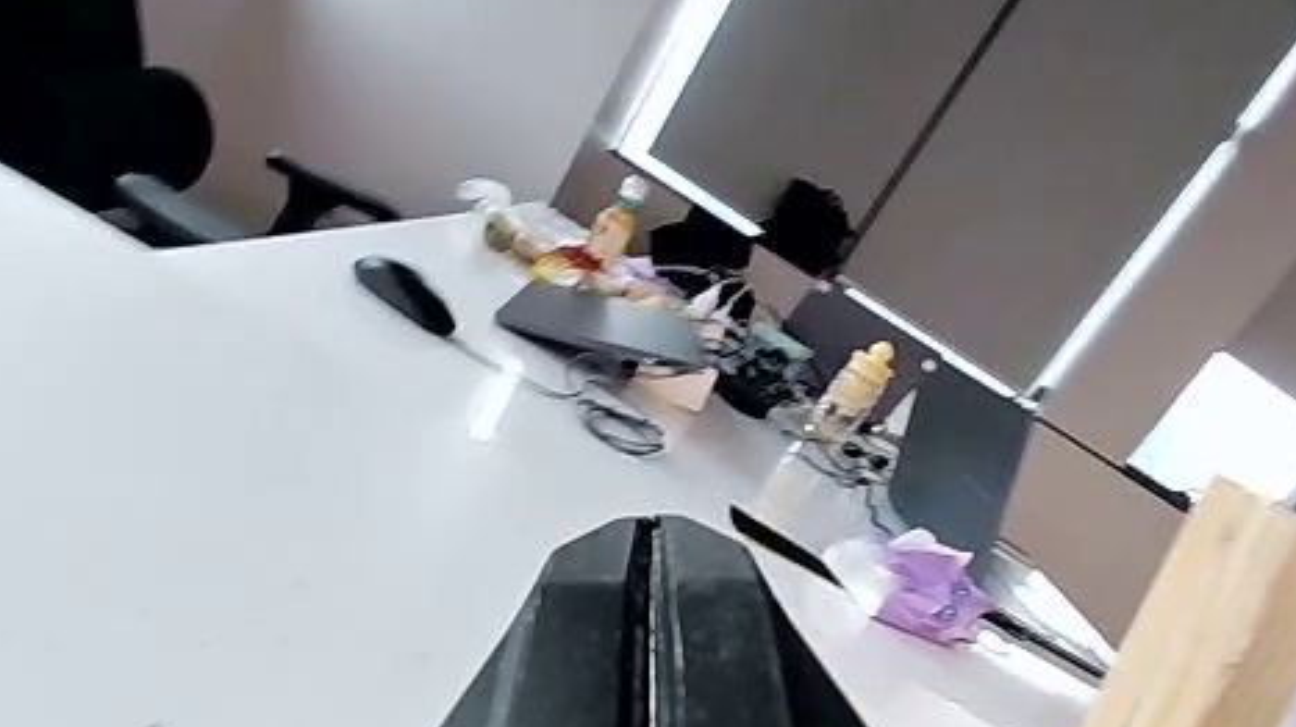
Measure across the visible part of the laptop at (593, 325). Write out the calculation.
Physical size ≈ 23.9 cm
Edges: (503, 307), (701, 347)
Apparent size = √((701 - 503)² + (347 - 307)²) = 202 px
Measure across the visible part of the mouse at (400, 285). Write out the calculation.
Physical size ≈ 10.0 cm
Edges: (362, 258), (454, 325)
Apparent size = √((454 - 362)² + (325 - 258)²) = 114 px
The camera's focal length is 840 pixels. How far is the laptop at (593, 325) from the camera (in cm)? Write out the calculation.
Distance from the camera = focal length · physical size / apparent size = 840 · 23.9 / 202 = 99.4 cm
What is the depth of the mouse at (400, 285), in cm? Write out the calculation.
Distance from the camera = focal length · physical size / apparent size = 840 · 10.0 / 114 = 73.7 cm
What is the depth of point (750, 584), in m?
0.079
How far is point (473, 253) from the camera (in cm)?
114.8
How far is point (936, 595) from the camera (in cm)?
75.6
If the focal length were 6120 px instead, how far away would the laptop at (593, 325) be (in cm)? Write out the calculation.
Distance from the camera = focal length · physical size / apparent size = 6120 · 23.9 / 202 = 724.1 cm
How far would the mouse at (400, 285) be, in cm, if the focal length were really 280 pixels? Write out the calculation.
Distance from the camera = focal length · physical size / apparent size = 280 · 10.0 / 114 = 24.6 cm
